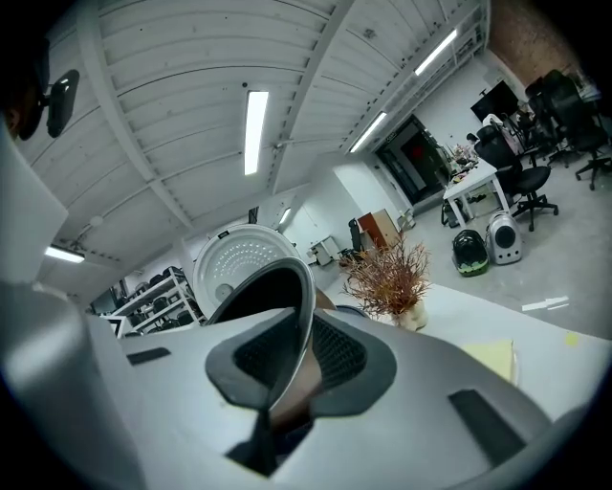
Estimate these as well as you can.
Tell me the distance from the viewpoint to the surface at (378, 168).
~3.87 m.

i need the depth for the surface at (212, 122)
~1.23 m.

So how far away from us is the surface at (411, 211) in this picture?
~3.95 m.

